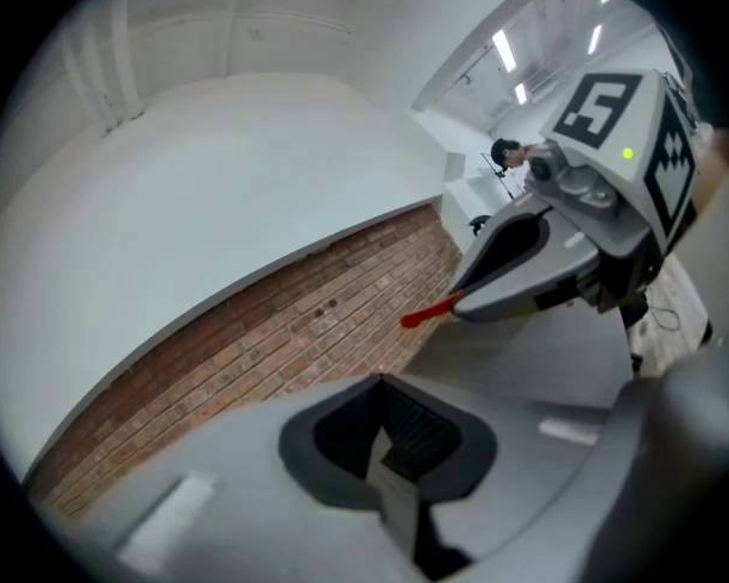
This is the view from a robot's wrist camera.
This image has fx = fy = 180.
I'd like the distance from the camera to pixel (343,179). 73.1 centimeters
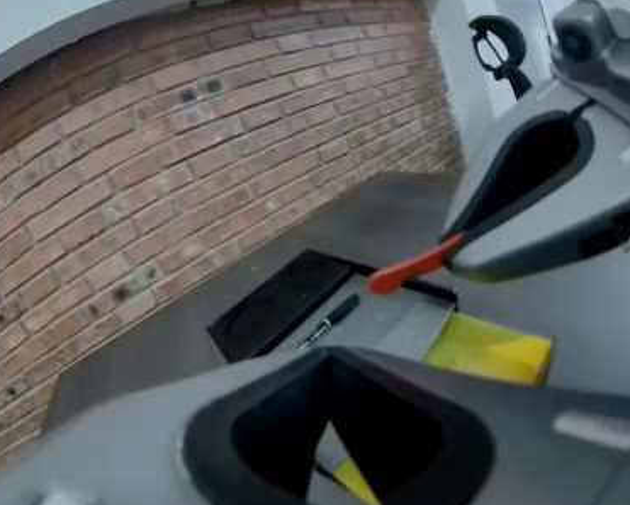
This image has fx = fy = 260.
I'd like the distance from the camera to pixel (185,34). 44.4 centimeters
